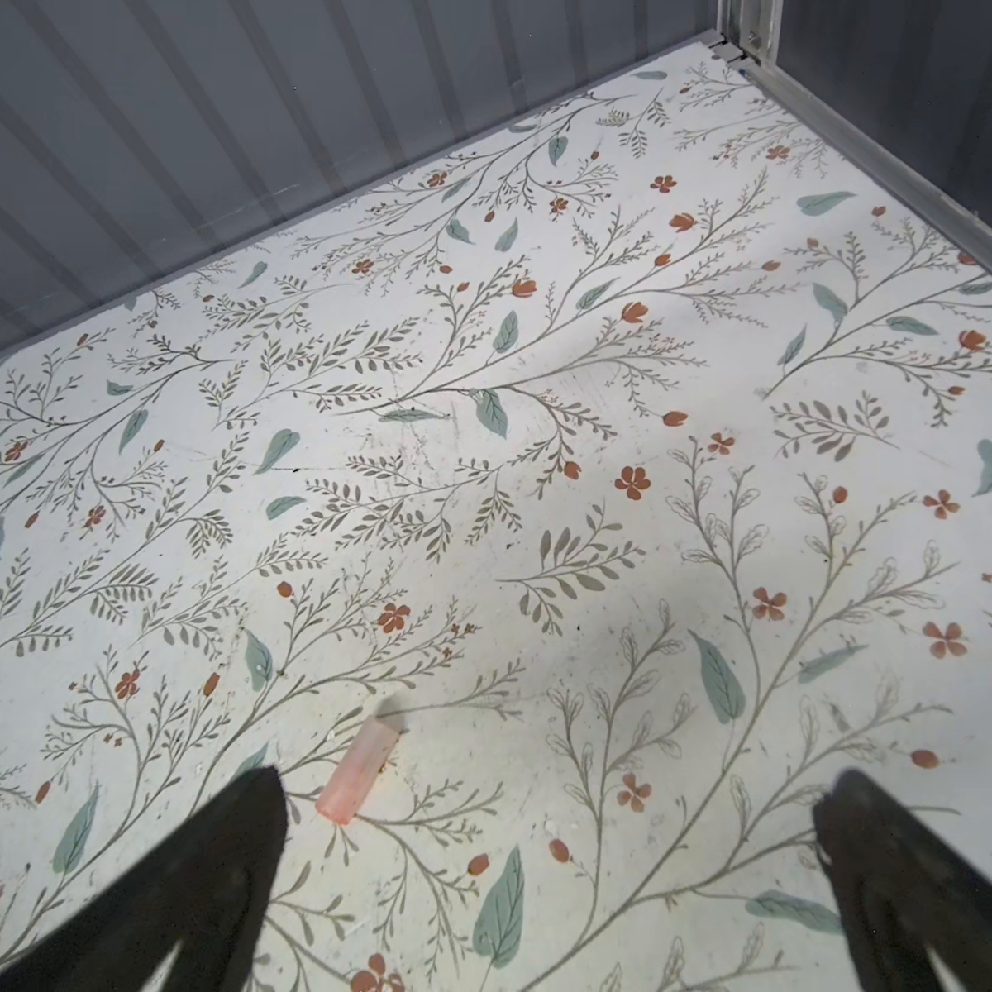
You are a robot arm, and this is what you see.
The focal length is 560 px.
The lateral offset of the lone cap from the gripper fingertips is 7.4 centimeters to the left.
Projected onto the approach axis, the distance from the fingertips to the lone cap comes to 8.7 centimeters.
